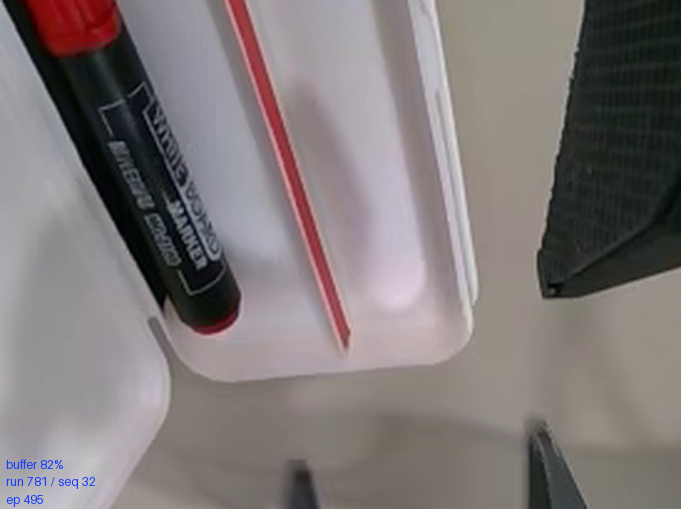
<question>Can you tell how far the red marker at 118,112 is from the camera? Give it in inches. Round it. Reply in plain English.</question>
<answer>It's about 9 inches away.</answer>
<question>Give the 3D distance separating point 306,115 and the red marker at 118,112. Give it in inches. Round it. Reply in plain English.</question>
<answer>They're about 2 inches apart.</answer>
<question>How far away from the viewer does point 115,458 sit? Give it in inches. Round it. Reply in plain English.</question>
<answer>Maybe 10 inches.</answer>
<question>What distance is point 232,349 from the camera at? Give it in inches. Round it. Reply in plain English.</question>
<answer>It's roughly 11 inches from the lens.</answer>
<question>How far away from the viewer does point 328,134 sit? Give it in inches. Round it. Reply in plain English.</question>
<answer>Somewhere near 10 inches.</answer>
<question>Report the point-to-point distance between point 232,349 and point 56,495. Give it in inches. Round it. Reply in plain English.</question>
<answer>It comes to 3 inches.</answer>
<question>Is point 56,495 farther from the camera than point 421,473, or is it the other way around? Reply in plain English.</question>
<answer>Farther: point 421,473</answer>
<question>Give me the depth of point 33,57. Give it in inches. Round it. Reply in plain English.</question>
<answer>9 inches.</answer>
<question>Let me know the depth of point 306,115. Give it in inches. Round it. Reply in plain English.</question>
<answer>10 inches or so.</answer>
